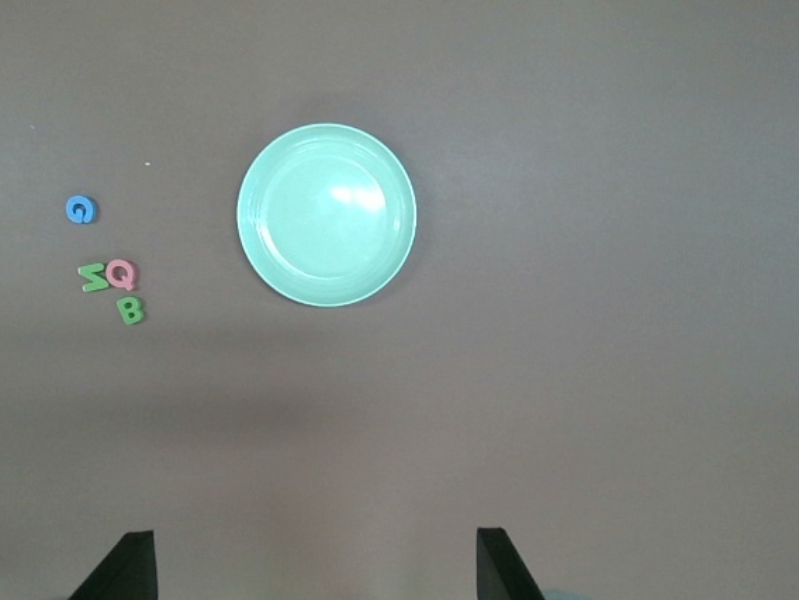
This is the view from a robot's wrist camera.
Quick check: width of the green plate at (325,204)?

20.0 centimeters.

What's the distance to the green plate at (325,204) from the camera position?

62.0 centimeters.

